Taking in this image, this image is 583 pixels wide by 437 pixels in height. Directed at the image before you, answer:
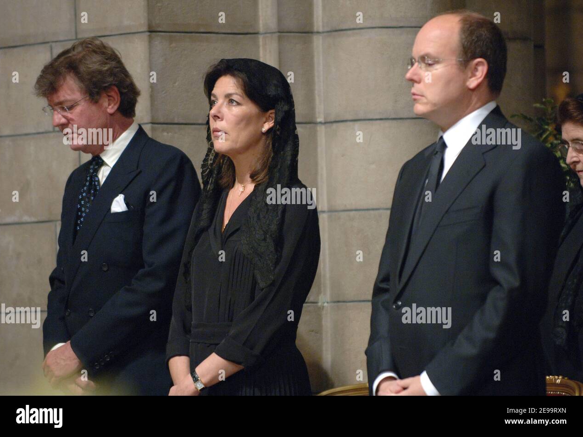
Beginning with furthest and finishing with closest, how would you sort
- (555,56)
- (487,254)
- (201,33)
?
(555,56) → (201,33) → (487,254)

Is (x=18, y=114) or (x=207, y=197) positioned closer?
(x=207, y=197)

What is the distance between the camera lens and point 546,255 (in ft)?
20.7

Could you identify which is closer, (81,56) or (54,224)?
(81,56)

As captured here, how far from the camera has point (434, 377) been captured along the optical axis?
20.9 ft

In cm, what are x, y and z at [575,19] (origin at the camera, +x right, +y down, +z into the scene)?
(240, -168, 1528)

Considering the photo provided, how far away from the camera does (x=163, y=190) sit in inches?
344

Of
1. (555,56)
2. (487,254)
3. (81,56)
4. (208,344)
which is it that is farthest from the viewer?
(555,56)

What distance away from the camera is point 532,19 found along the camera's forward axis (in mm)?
13485

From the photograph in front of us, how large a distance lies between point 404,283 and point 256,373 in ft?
3.49

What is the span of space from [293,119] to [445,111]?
1.32 m

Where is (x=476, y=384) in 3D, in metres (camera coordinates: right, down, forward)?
(0.65, 0.58, 6.35)

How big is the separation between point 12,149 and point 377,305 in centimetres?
630

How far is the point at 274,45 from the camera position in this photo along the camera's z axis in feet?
41.5

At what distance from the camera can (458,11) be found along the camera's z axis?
692 cm

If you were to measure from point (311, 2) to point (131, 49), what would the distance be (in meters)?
1.38

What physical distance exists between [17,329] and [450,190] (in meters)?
6.83

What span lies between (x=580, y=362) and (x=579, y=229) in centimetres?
80

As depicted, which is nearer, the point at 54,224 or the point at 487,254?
the point at 487,254

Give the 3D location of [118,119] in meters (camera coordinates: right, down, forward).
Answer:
(-0.88, -0.50, 9.23)

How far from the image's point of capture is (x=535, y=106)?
43.2 ft

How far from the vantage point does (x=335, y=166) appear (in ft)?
41.3

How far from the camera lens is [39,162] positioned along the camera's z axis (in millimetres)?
12922
